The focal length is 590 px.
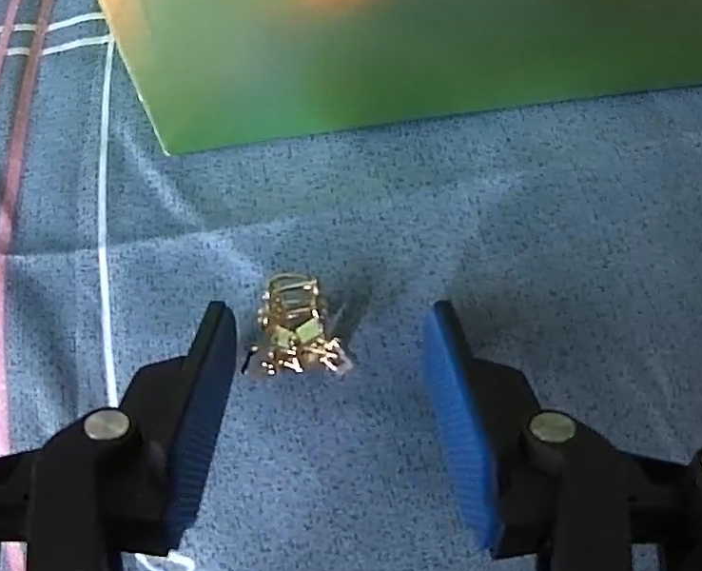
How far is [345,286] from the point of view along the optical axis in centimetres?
13.9

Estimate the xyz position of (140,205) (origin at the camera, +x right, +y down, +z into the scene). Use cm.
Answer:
(-5.7, -2.0, 14.8)

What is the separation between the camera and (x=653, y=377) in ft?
0.416

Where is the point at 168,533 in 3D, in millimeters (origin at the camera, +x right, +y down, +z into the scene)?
(-24, 35, 73)

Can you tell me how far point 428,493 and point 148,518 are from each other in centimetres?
6.6

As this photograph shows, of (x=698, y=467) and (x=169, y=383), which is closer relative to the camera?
(x=698, y=467)

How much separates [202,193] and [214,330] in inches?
2.00

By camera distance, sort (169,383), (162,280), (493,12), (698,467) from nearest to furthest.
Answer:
(698,467) → (169,383) → (493,12) → (162,280)

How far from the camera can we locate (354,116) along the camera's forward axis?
0.490 feet

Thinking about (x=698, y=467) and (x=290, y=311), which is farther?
(x=290, y=311)

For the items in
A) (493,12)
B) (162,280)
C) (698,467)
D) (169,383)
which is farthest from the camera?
(162,280)

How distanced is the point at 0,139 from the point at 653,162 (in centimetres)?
20.1

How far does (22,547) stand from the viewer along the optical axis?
0.111 meters

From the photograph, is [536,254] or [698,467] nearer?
[698,467]

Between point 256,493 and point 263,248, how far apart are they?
0.059 meters

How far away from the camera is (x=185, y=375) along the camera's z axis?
96 millimetres

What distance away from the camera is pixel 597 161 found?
0.151 meters

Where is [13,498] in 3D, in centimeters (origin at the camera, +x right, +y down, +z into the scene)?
(-4.8, 3.4, 7.1)

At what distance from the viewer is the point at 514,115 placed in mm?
157

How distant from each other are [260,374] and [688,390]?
10.3 centimetres

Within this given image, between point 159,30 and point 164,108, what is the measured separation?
27 mm

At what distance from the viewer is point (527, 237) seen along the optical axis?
0.142 m

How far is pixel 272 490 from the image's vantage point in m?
0.120
